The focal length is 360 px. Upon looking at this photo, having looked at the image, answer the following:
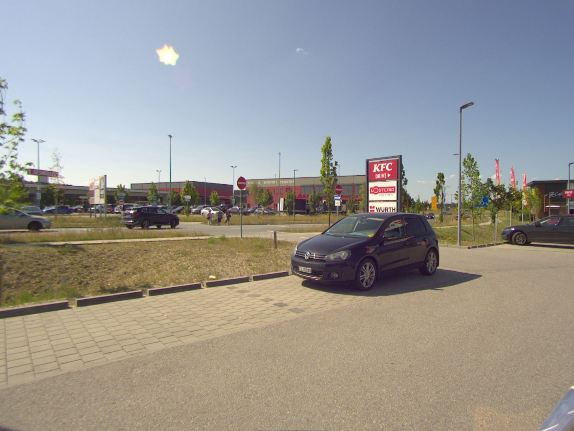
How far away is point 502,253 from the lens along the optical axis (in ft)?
41.9

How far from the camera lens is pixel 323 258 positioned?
268 inches

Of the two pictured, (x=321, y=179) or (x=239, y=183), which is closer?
(x=239, y=183)

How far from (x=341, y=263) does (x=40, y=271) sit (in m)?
9.67

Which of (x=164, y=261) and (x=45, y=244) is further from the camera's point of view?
(x=45, y=244)

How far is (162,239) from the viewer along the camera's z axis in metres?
16.9

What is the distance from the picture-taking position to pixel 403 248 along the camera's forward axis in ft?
25.0

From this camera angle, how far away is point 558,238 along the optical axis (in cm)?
1585

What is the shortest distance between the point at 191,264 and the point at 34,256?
18.2 feet

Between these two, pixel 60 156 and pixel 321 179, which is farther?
pixel 60 156

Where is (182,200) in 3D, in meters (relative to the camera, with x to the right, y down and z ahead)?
(-14.04, -1.95, 48.47)

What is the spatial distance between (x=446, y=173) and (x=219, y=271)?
131 feet

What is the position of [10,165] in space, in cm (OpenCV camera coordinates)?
(-675, -119, 891)

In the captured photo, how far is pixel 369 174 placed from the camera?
21.2 m

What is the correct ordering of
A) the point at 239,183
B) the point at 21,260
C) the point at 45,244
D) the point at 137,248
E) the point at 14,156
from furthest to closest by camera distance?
the point at 239,183, the point at 45,244, the point at 137,248, the point at 21,260, the point at 14,156

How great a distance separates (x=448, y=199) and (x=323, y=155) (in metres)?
23.2

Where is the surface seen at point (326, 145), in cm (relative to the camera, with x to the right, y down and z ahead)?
(304, -518, 2736)

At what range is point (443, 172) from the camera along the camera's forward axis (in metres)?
42.5

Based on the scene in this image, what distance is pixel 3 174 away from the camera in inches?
345

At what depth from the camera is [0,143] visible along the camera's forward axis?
28.7 ft

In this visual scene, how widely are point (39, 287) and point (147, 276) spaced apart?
3136mm

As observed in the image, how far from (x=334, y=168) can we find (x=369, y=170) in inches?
251

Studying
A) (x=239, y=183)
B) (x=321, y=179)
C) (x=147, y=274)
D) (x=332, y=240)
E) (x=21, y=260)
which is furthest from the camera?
(x=321, y=179)
